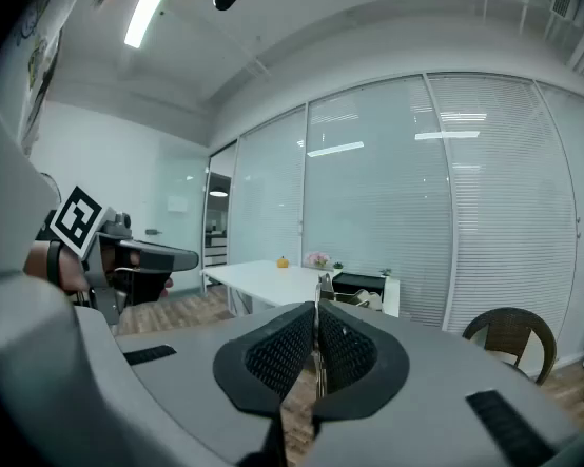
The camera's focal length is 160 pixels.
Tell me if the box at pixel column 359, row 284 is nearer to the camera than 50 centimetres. No
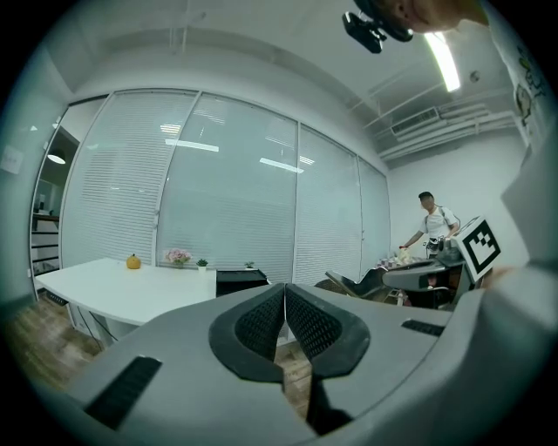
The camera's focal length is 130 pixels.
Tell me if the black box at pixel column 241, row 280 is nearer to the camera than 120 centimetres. Yes
